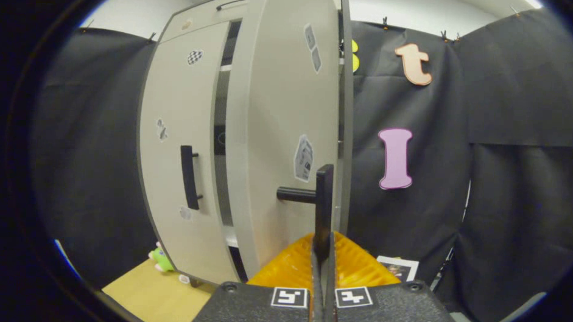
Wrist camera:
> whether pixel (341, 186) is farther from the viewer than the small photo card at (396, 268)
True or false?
false
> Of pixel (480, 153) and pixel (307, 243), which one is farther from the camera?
pixel (480, 153)
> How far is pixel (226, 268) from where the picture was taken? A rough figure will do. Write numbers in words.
four hundred thirty-three millimetres
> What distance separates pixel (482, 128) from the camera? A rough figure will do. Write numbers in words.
five hundred sixty-six millimetres
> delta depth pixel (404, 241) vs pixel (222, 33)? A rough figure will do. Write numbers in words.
four hundred seventy-eight millimetres
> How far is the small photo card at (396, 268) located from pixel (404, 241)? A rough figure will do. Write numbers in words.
three hundred eighty-four millimetres
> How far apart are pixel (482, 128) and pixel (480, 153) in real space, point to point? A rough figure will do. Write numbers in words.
one hundred forty-six millimetres
